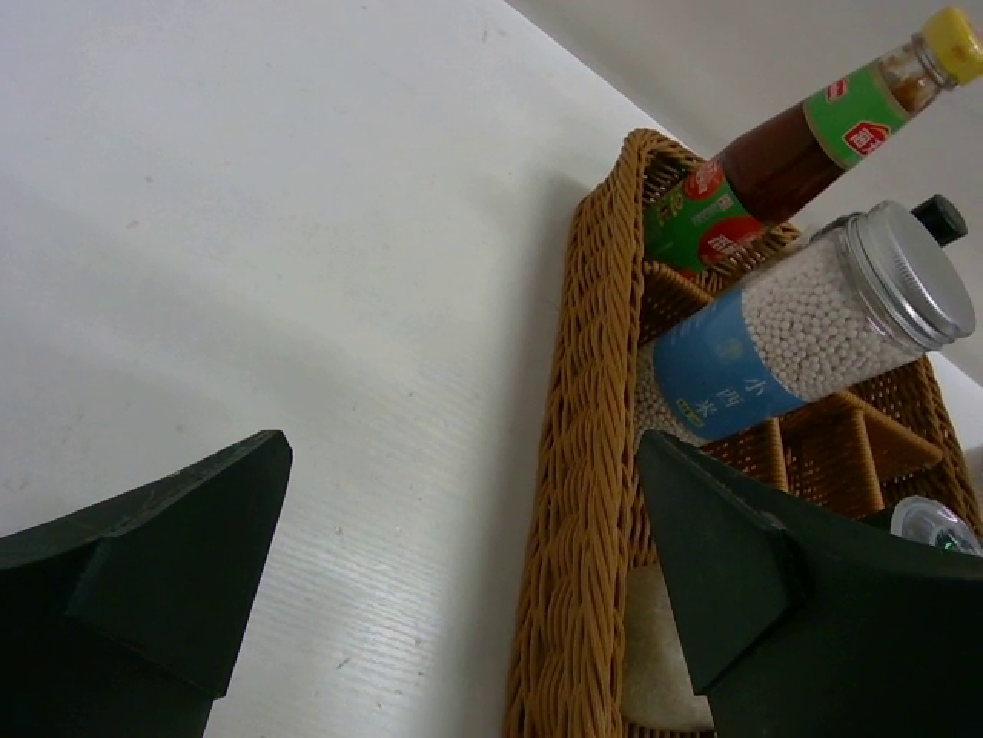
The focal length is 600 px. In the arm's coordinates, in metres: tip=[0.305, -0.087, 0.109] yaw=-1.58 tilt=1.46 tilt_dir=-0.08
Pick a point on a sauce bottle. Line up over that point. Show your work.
Sauce bottle: at (784, 162)
Going straight down, the gripper lands at: (326, 542)
Error right in the picture ~ 0.163 m
Error up in the picture ~ 0.185 m
Picture right, in the arm's axes = (cos(yaw), sin(yaw)) = (cos(-1.58), sin(-1.58)) = (-0.009, -1.000)
Picture up, in the arm's axes = (-sin(yaw), cos(yaw)) = (1.000, -0.009)
Move = error right * picture right + error up * picture up = 0.163 * (-0.009, -1.000) + 0.185 * (1.000, -0.009) = (0.184, -0.165) m
Target = tip + move = (0.305, -0.087) + (0.184, -0.165) = (0.489, -0.252) m
Distance to move = sqrt(0.184**2 + (-0.165)**2) = 0.247 m
Lined up before moving (within 0.02 m)? 0.247 >= 0.02, so no
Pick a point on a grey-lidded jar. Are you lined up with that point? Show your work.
Grey-lidded jar: at (868, 295)
Going straight down, the gripper lands at: (326, 542)
Error right in the picture ~ 0.134 m
Error up in the picture ~ 0.071 m
Picture right, in the arm's axes = (cos(yaw), sin(yaw)) = (cos(-1.58), sin(-1.58)) = (-0.009, -1.000)
Picture up, in the arm's axes = (-sin(yaw), cos(yaw)) = (1.000, -0.009)
Move = error right * picture right + error up * picture up = 0.134 * (-0.009, -1.000) + 0.071 * (1.000, -0.009) = (0.070, -0.135) m
Target = tip + move = (0.305, -0.087) + (0.070, -0.135) = (0.375, -0.222) m
Distance to move = sqrt(0.070**2 + (-0.135)**2) = 0.152 m
Lined up (within 0.02 m)? 0.152 >= 0.02, so no
